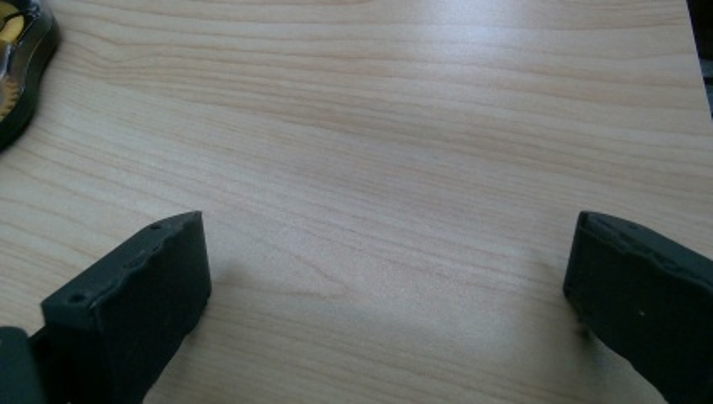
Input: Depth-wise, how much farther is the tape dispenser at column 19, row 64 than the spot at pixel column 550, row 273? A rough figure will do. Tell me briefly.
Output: Estimated 2 cm.
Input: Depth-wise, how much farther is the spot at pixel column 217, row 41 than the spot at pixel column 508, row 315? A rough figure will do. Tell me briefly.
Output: Estimated 4 cm.
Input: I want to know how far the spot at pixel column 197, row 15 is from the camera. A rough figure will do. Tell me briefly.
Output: Close to 15 cm.
